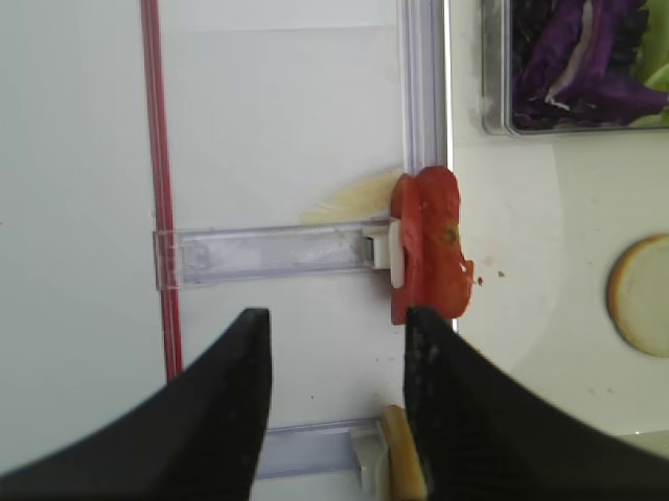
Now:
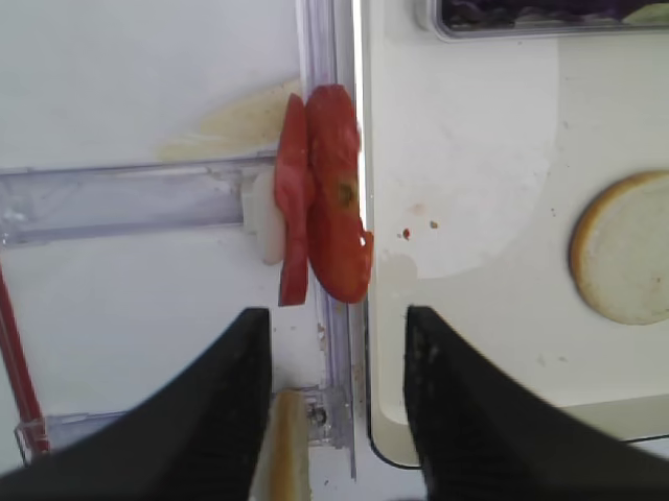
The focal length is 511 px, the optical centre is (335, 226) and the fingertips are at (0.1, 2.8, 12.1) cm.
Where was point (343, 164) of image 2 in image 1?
[449, 215]
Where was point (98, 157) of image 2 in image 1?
[260, 220]
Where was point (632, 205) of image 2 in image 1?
[650, 258]
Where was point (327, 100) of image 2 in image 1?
[435, 174]
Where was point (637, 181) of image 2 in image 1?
[652, 240]
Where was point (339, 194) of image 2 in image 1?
[446, 236]
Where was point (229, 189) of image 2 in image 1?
[349, 245]
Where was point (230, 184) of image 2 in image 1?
[350, 241]
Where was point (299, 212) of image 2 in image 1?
[417, 249]
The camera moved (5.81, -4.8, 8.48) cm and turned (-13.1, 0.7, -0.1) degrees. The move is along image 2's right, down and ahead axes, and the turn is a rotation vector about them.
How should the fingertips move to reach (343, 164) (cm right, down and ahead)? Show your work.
Same point in image 1: (449, 215)
Lens distortion: small
With the camera's turn undone = (449, 215) rotated by (13.1, -0.7, 0.1) degrees = (446, 96)
Shift in x = 446 − 343 = 103 px
Pixels from centre = 446 − 335 = 111 px
Depth = (focal length × move right − pixels from centre × move ahead) ÷ shift = (511 × 5.81 − 111 × 8.48) ÷ 103 = (2968.91 − 941.28) ÷ 103 = 2027.63 ÷ 103 = 19.7 cm
Right of the camera = (x − centre x) × depth ÷ focal length = (343 − 335) × 19.7 ÷ 511 = 0.3 cm
Down from the camera = (y − centre y) × depth ÷ focal length = (164 − 226) × 19.7 ÷ 511 = -2.4 cm
From the fingertips = (right, down, depth) − fingertips = (0.3, -2.4, 19.7) − (0.1, 2.8, 12.1) = (0.2, -5.2, 7.6) cm
Between the fingers? no
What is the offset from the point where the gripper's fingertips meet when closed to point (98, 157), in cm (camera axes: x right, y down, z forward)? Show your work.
Same point in image 1: (260, 220)
Lens distortion: small
With the camera's turn undone = (260, 220) rotated by (13.1, -0.7, 0.1) degrees = (251, 100)
Shift in x = 251 − 98 = 153 px
Pixels from centre = 251 − 335 = -84 px
Depth = (focal length × move right − pixels from centre × move ahead) ÷ shift = (511 × 5.81 − (-84) × 8.48) ÷ 153 = (2968.91 − (-712.32)) ÷ 153 = 3681.23 ÷ 153 = 24.1 cm
Right of the camera = (x − centre x) × depth ÷ focal length = (98 − 335) × 24.1 ÷ 511 = -11.2 cm
Down from the camera = (y − centre y) × depth ÷ focal length = (157 − 226) × 24.1 ÷ 511 = -3.3 cm
From the fingertips = (right, down, depth) − fingertips = (-11.2, -3.3, 24.1) − (0.1, 2.8, 12.1) = (-11.3, -6.1, 12.0) cm
Between the fingers? no
